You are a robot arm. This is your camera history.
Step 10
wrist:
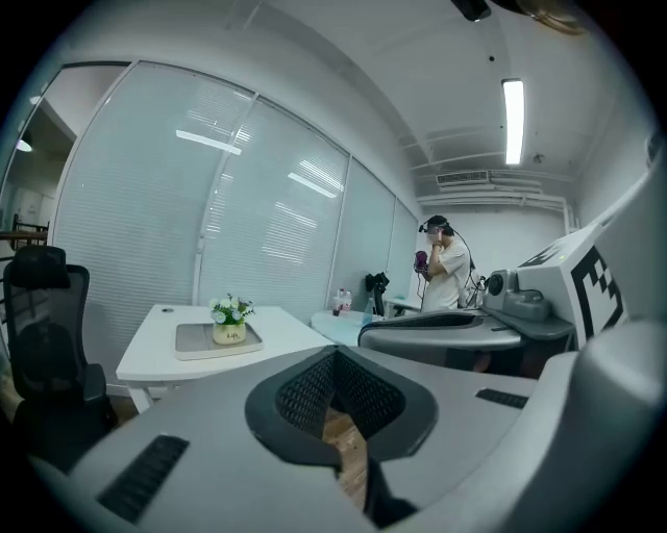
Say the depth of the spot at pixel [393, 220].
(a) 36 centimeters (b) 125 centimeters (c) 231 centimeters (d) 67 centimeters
(c)
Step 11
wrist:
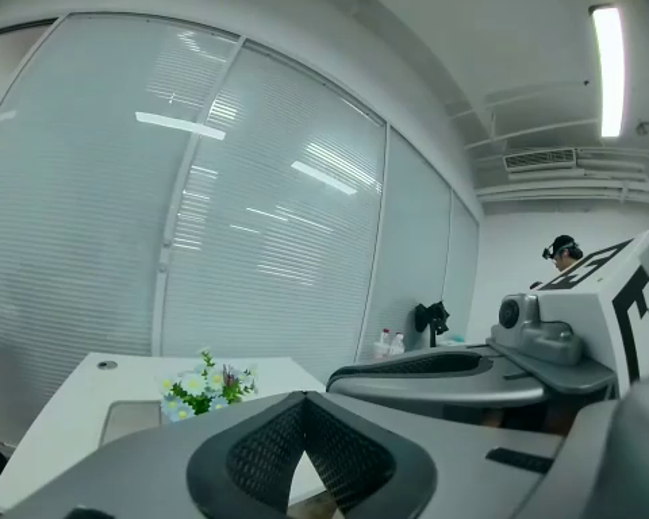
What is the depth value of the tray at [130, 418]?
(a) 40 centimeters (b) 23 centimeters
(b)
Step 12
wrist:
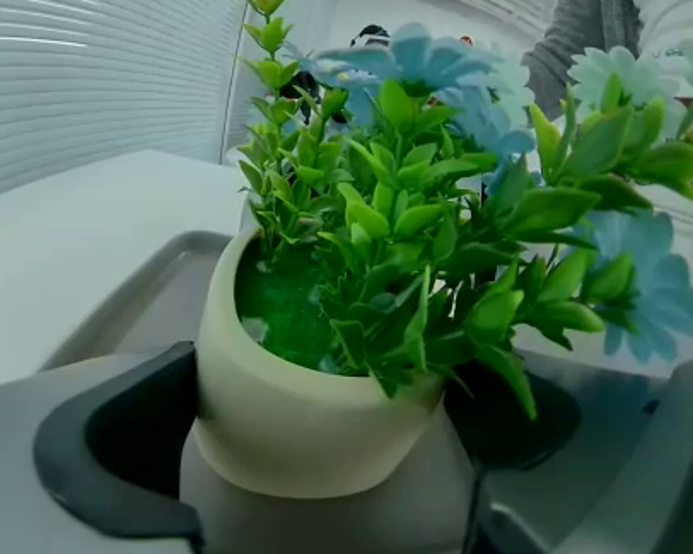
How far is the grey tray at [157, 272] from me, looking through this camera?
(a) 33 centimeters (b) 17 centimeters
(b)
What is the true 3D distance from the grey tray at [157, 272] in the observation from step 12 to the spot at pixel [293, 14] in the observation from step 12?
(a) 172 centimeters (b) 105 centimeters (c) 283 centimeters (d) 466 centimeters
(a)
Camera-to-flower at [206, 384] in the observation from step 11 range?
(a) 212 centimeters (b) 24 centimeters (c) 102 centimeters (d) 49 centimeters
(b)
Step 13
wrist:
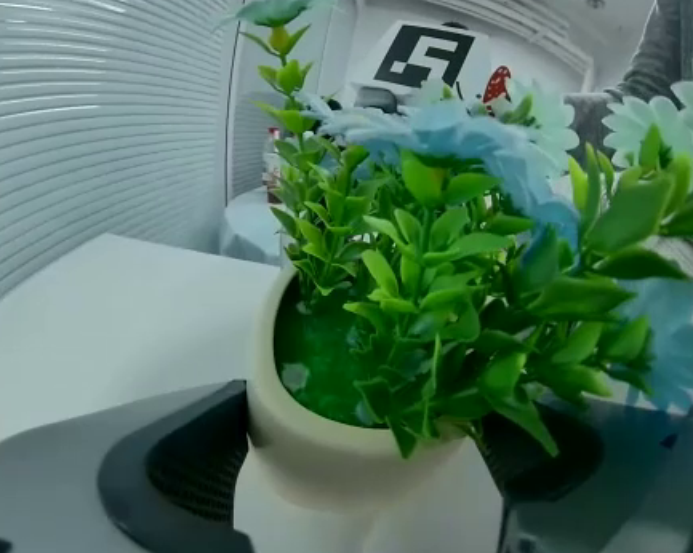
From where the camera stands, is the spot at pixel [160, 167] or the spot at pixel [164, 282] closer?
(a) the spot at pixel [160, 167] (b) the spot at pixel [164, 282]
(b)
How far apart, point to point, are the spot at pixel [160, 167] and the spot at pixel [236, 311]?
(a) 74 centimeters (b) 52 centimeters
(b)
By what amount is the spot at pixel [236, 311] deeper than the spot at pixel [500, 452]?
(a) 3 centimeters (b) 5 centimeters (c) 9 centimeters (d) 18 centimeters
(d)
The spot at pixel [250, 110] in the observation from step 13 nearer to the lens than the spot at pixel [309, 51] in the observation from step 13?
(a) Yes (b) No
(a)
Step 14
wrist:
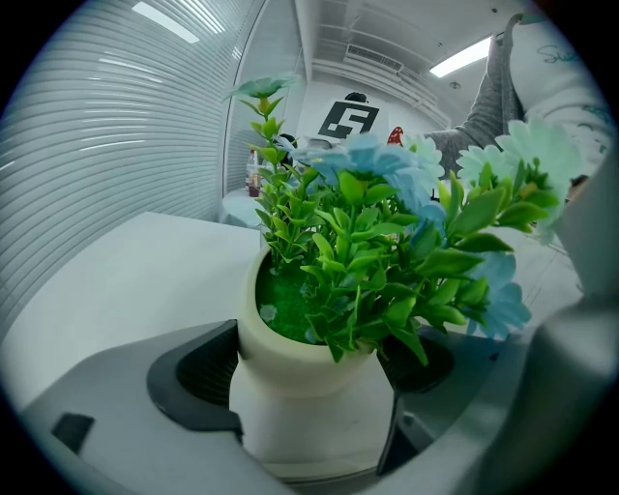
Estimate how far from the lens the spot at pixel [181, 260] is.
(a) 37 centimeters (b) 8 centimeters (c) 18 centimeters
(c)
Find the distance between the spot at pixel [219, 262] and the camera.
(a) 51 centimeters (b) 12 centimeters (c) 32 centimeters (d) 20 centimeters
(d)
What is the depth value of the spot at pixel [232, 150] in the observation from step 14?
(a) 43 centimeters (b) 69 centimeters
(b)
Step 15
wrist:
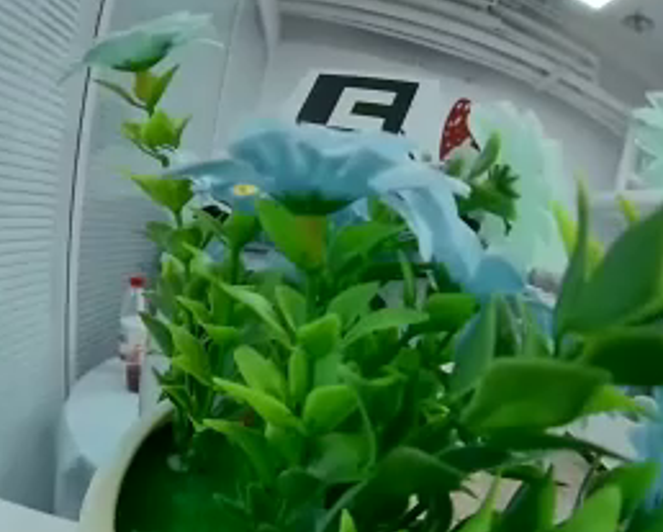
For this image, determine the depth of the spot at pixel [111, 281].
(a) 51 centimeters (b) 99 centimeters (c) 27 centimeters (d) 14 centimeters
(b)
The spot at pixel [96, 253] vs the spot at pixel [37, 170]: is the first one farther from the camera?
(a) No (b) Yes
(b)
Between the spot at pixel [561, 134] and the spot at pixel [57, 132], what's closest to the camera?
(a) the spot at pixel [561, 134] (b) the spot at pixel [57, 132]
(b)
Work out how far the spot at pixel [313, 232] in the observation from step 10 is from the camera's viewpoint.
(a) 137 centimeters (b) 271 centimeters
(a)
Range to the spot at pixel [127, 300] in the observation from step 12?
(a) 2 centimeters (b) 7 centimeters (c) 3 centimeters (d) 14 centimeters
(d)
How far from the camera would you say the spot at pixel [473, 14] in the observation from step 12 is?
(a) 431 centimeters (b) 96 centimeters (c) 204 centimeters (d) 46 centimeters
(c)
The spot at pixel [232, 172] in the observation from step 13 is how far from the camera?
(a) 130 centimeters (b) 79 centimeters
(b)
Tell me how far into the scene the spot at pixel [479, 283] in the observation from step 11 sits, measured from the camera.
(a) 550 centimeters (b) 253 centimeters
(b)
